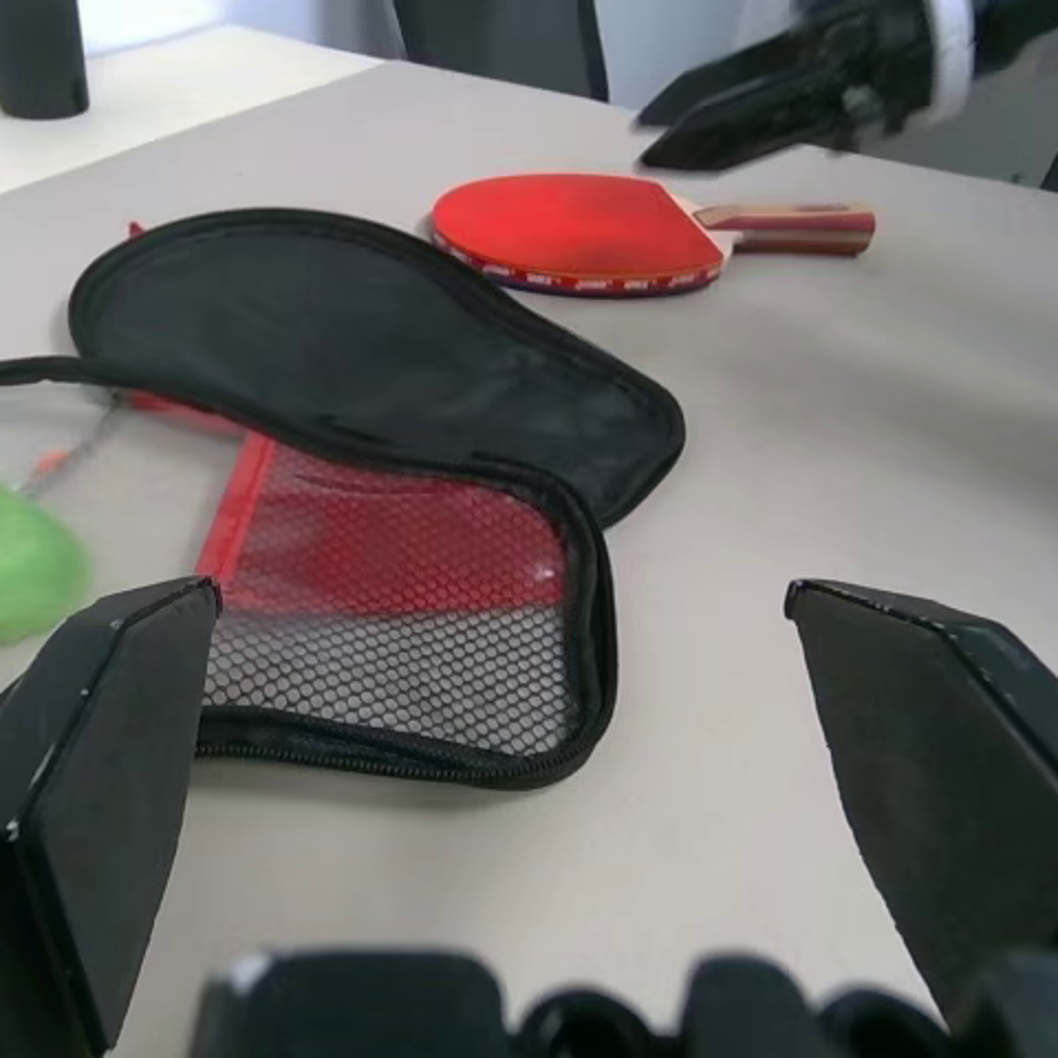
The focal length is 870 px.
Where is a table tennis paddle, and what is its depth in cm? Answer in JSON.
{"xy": [516, 243], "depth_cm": 45.1}
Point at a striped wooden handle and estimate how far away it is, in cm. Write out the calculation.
Position in the image: (836, 230)
Endpoints: (710, 229), (873, 229)
Size in pixels = 873 - 710 = 163 px
Actual size ~ 9.5 cm
Depth = focal length * actual size / size in pixels = 870 * 9.5 / 163 = 50.7 cm
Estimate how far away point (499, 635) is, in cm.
23.2
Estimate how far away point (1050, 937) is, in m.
0.061
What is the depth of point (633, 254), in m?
0.449
